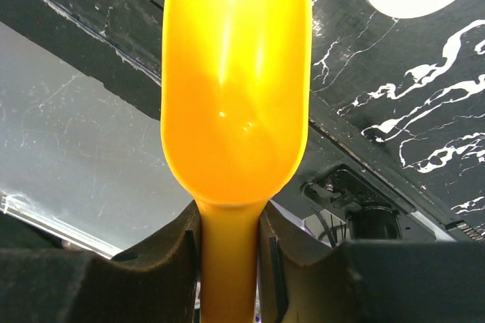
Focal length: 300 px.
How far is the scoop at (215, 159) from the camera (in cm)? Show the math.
Real size ≈ 5.3 cm
Endpoints: (165, 158), (299, 161)
Size in the image = √((299 − 165)² + (161 − 158)²) = 134 px
Depth = focal length × real size / size in the image = 300 × 5.3 / 134 = 11.9 cm
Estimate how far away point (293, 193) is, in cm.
40.5
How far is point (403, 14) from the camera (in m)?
0.225
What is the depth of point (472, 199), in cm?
35.6
